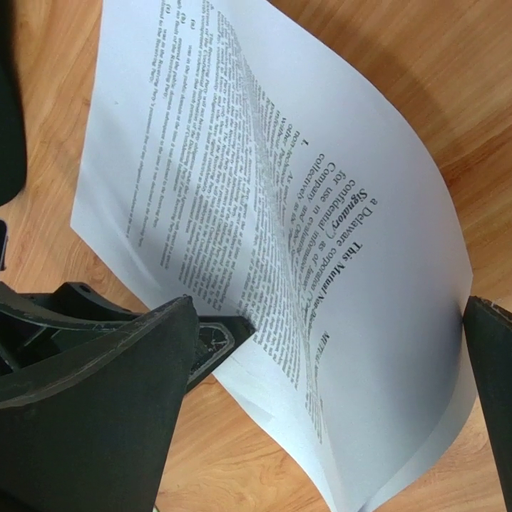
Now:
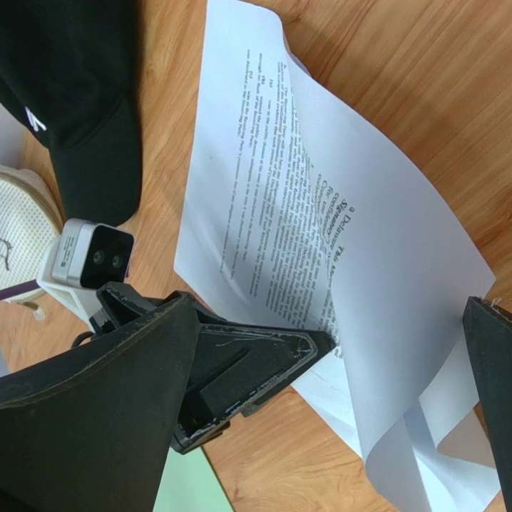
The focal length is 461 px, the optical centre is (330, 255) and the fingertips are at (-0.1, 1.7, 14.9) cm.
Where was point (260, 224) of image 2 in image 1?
[174, 191]
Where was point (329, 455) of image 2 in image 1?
[250, 446]
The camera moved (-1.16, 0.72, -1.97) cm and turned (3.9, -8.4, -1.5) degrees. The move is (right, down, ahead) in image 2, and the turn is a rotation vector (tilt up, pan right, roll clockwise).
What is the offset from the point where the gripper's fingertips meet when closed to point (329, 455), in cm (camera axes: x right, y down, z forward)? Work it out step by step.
Match in image 1: (250, 446)
Lens distortion: small
With the camera's turn undone = (250, 446) rotated by (-3.9, 8.4, 1.5) degrees = (312, 479)
Parallax in y = 479 - 455 = 24 px
Pixels from centre = 479 - 255 = 224 px
Depth = (focal length * move down - pixels from centre * move ahead) / parallax = (461 * 0.72 - 224 * (-1.97)) / 24 = (331.92 - (-441.28)) / 24 = 773.2 / 24 = 32.2 cm
Right of the camera = (x - centre x) * depth / focal length = (329 - 330) * 32.2 / 461 = -0.1 cm
Down from the camera = (y - centre y) * depth / focal length = (455 - 255) * 32.2 / 461 = 14.0 cm
From the fingertips = (right, down, depth) - fingertips = (-0.1, 14.0, 32.2) - (-0.1, 1.7, 14.9) = (0.0, 12.3, 17.3) cm
Would the fingertips close on that exact spot? no
